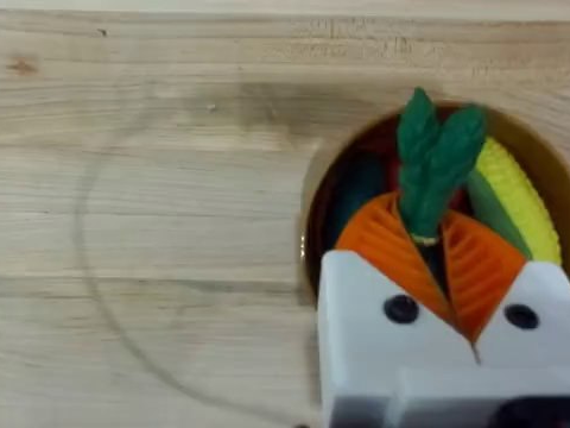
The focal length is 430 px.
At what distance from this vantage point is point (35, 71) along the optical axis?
0.301 meters

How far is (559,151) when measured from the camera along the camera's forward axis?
11.10 inches

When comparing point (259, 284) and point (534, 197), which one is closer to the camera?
point (534, 197)

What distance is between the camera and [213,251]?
29.8 cm

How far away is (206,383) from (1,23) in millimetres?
280

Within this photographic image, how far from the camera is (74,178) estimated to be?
302 mm

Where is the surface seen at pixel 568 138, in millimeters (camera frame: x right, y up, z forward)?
(190, 51, 282)

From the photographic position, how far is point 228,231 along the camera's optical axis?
0.297 m

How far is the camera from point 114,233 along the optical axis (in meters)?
0.301

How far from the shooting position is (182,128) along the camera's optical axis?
297mm

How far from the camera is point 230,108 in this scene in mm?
294

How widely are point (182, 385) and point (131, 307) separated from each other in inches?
2.53

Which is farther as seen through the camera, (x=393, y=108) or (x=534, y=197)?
(x=393, y=108)

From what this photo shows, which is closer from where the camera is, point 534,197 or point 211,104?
point 534,197

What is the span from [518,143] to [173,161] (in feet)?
0.689

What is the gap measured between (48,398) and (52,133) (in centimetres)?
18.2

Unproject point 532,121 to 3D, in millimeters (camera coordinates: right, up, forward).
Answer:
(166, 62, 283)

